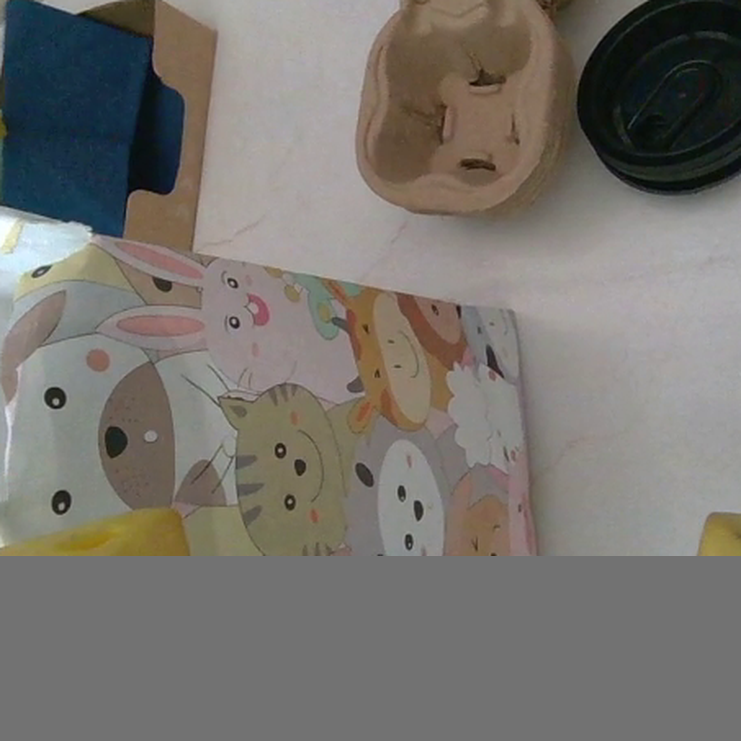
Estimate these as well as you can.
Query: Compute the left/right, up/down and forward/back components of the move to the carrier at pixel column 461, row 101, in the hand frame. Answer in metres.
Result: 0.011 metres to the right / 0.018 metres up / 0.297 metres forward.
